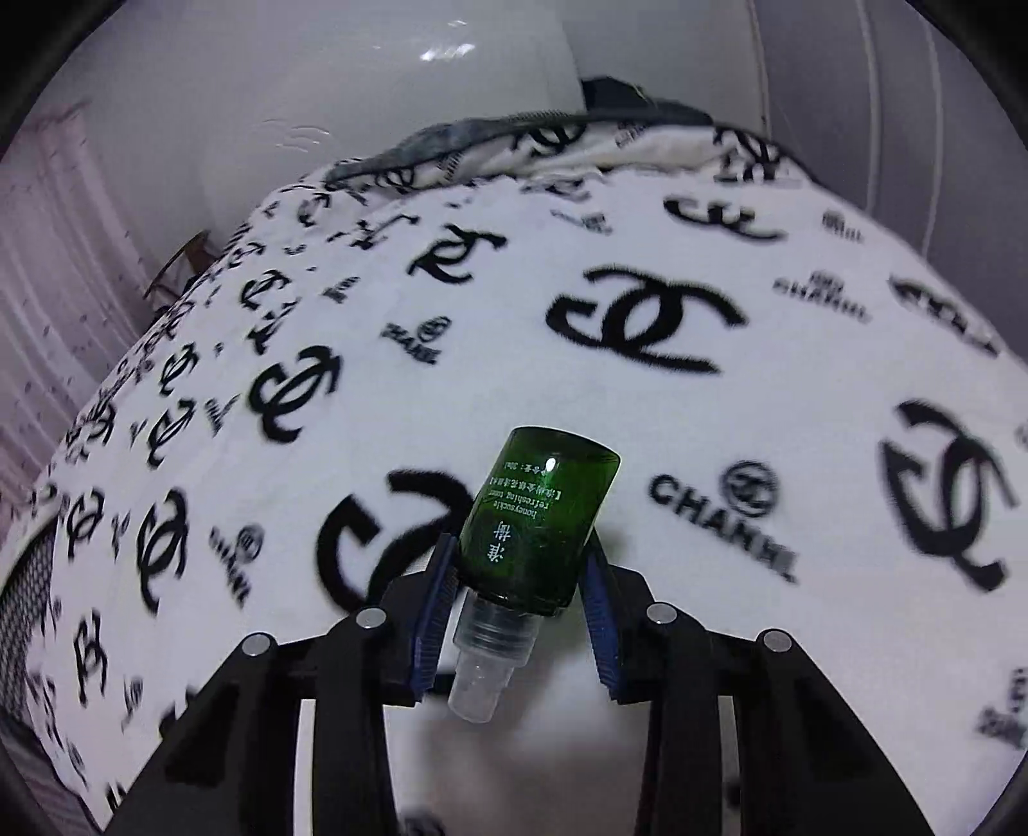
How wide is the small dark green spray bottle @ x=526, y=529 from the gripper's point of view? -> 31 millimeters.
